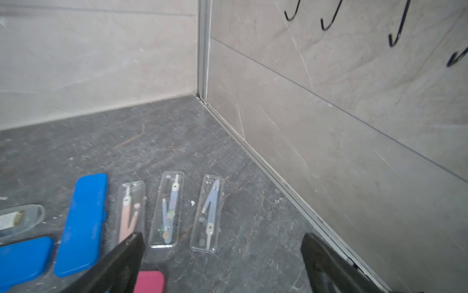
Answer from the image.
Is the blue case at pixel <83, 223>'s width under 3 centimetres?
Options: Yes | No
No
